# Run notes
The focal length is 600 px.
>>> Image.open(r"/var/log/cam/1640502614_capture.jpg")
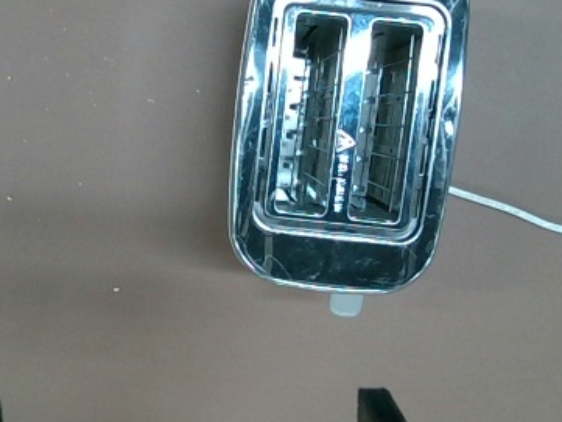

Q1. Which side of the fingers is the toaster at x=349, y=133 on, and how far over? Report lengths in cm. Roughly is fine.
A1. right: 10

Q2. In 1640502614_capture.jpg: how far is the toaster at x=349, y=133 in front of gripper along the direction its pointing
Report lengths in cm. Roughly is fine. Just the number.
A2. 26

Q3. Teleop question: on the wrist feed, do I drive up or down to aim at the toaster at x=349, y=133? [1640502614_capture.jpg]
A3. up

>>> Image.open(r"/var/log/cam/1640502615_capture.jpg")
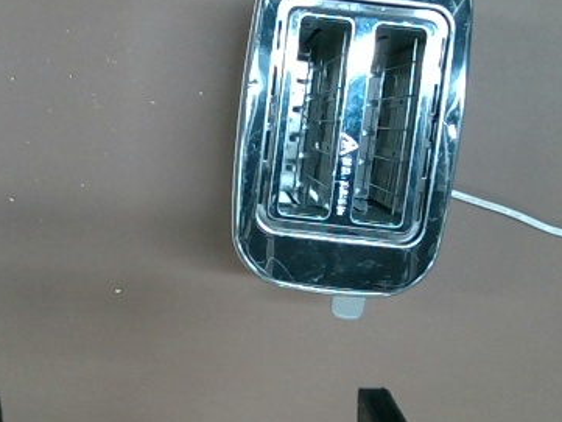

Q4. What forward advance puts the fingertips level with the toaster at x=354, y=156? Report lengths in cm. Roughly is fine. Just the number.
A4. 27

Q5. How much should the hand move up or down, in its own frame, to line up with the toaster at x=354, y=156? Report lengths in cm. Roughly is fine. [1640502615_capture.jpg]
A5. up: 5

